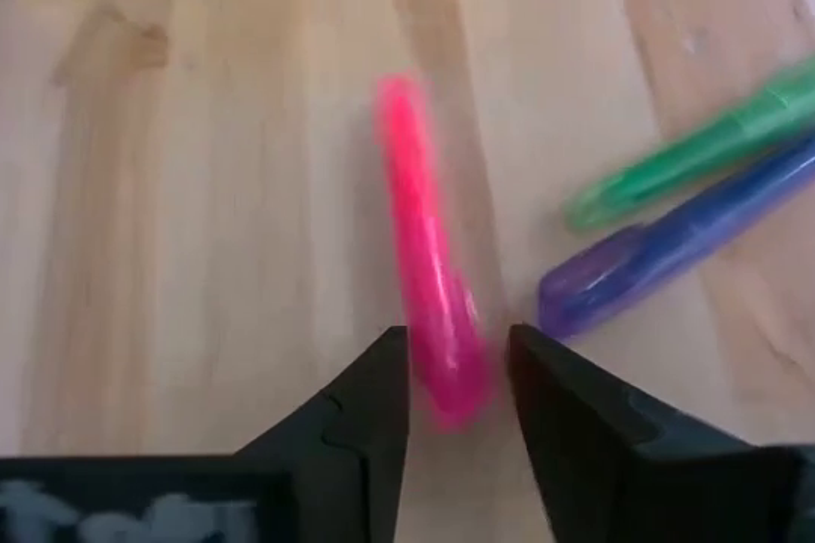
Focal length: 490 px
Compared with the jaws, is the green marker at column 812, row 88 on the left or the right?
That's right.
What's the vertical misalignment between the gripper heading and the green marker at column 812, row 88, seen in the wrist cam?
About 5.5 cm up.
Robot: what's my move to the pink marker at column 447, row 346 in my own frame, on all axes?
The move is 0.5 cm to the left, 0.2 cm up and 0.0 cm back.
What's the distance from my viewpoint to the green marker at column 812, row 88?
About 11.3 cm.
